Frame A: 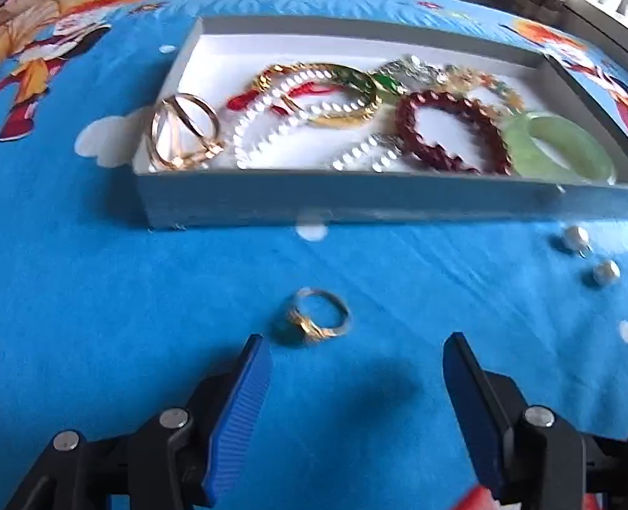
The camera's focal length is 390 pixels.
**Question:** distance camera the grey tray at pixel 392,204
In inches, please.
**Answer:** about 6.2 inches

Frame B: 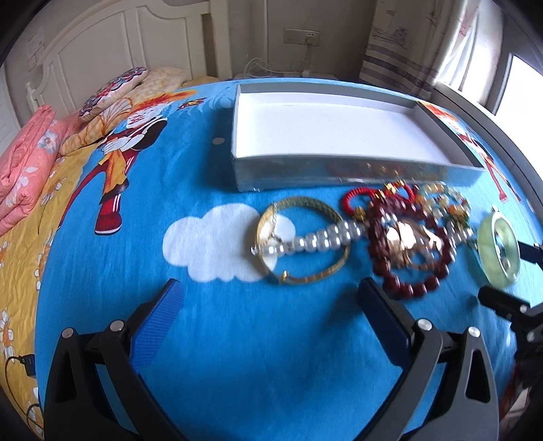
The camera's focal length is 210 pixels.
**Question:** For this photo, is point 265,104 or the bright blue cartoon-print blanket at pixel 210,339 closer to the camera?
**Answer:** the bright blue cartoon-print blanket at pixel 210,339

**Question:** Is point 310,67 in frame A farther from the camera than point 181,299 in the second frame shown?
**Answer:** yes

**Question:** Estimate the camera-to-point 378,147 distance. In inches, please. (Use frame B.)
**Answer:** about 7.5 inches

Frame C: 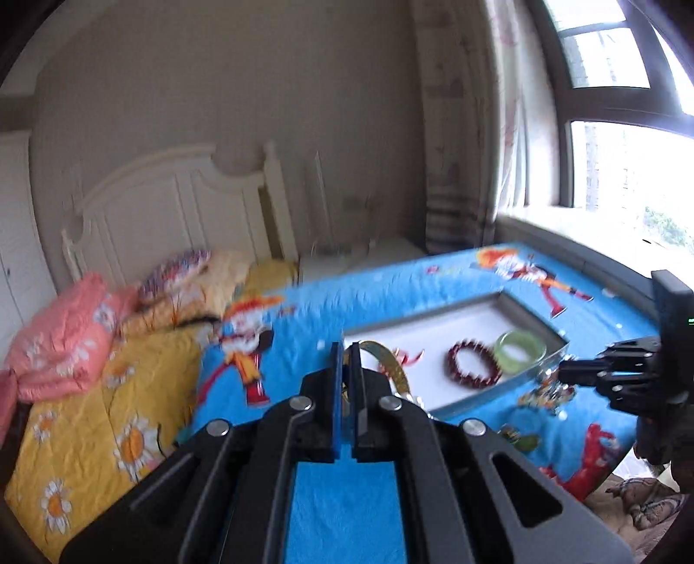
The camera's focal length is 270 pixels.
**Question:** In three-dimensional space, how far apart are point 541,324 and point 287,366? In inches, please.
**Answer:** about 15.2 inches

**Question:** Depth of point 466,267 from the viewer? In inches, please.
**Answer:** about 22.8 inches

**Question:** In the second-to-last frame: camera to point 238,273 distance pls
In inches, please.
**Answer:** about 4.7 inches

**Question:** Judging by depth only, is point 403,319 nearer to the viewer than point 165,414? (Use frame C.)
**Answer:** yes

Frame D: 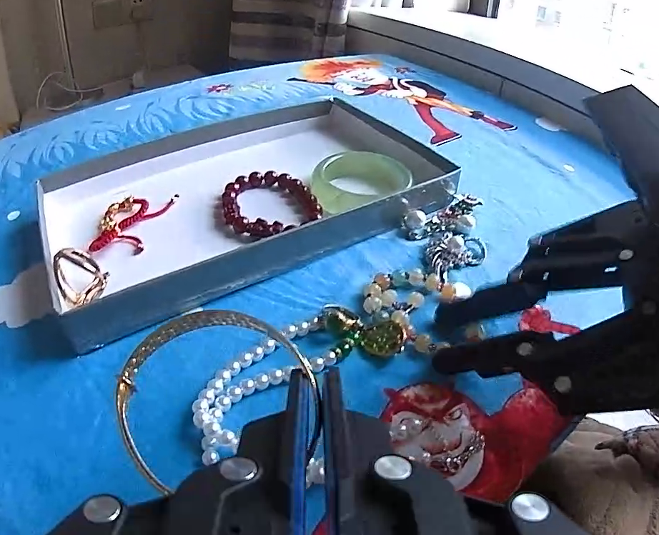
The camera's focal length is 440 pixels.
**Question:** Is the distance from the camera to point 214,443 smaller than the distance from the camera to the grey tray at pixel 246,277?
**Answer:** yes

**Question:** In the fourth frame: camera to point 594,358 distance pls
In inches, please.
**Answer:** about 6.1 inches

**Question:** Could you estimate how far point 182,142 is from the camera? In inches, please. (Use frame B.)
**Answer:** about 7.9 inches

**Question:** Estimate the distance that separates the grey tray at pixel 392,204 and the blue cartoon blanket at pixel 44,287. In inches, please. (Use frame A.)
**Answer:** about 6.1 inches

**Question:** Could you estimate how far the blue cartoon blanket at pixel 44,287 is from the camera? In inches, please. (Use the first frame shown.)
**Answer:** about 5.4 inches

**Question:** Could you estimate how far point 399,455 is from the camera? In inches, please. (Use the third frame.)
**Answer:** about 2.4 inches

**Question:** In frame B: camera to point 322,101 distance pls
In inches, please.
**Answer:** about 9.8 inches

